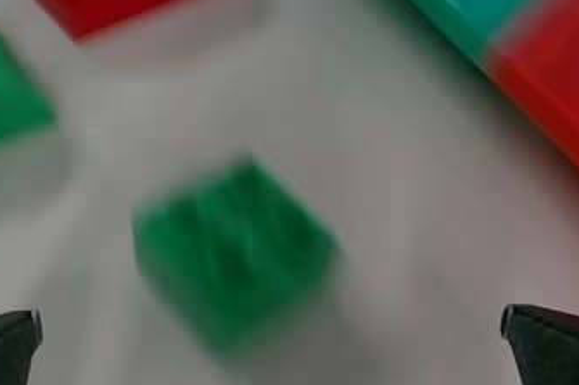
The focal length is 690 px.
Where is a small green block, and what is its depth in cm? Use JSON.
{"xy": [234, 251], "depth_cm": 14.2}
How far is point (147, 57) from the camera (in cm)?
19.8
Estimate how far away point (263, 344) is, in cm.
14.6
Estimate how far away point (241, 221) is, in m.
0.14
